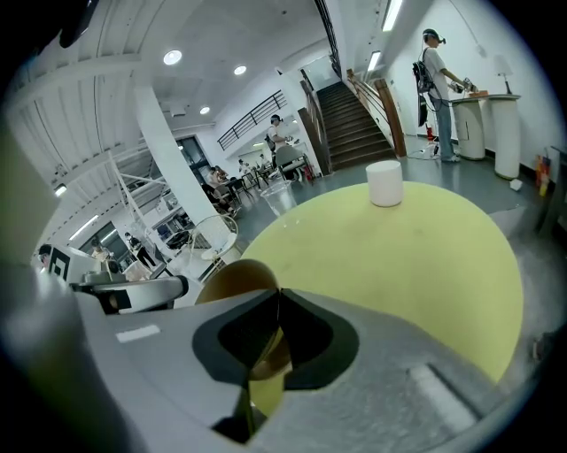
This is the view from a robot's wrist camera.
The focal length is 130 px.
distance camera pixel (376, 196)
Measure in metres.
Answer:
0.280 metres
distance camera pixel (190, 140)
Measure in metres.
Answer:
5.591 metres
distance camera pixel (361, 176)
Measure in metres.
Answer:
1.702 metres
distance camera pixel (320, 251)
Measure in metres.
Answer:
0.268 metres
distance camera pixel (349, 143)
Measure in metres.
Answer:
2.343 metres
distance camera pixel (381, 287)
Measure in metres.
Answer:
0.150 metres
How far from the camera would you say pixel (381, 227) is? Measure in metres.
Answer:
0.237 metres
